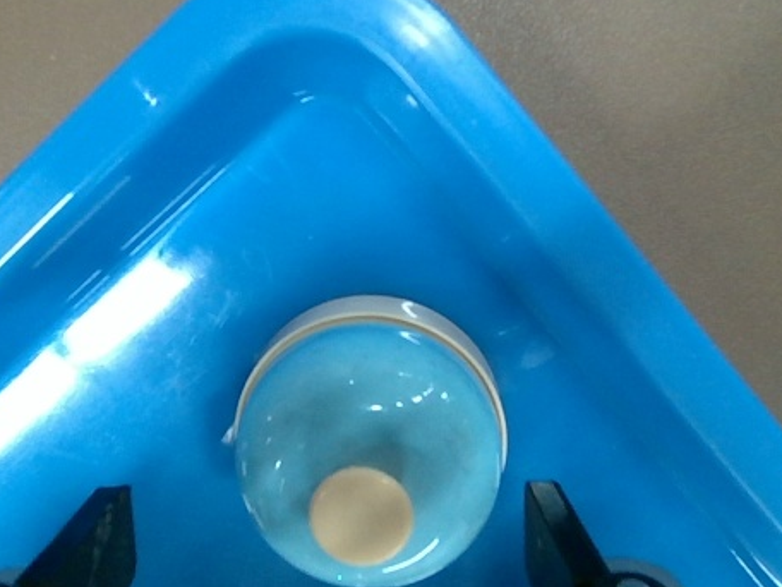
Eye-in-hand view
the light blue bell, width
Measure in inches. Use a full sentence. The real-world width of the light blue bell is close to 2 in.
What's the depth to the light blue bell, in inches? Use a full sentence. From the viewpoint of this photo, the light blue bell is 5 in away.
